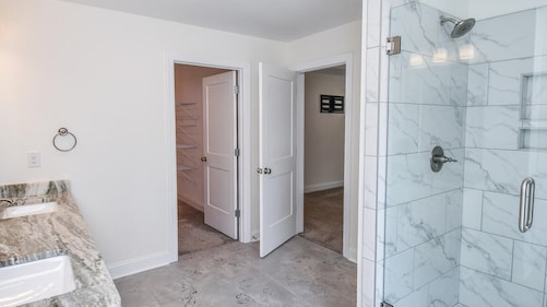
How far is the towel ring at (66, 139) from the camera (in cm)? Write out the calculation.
Endpoints: (51, 140), (77, 140)
Physical span ~ 20.2 cm
Span in the image = 77 - 51 = 26 px
Focal length ~ 320 px
Distance from the camera = focal length * physical span / span in the image = 320 * 20.2 / 26 = 248.6 cm
